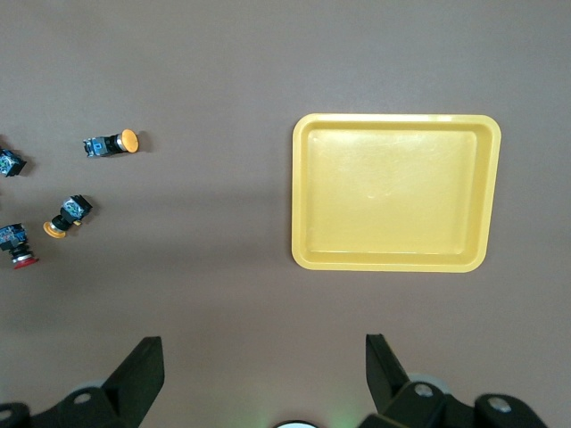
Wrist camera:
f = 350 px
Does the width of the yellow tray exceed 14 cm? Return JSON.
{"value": true}
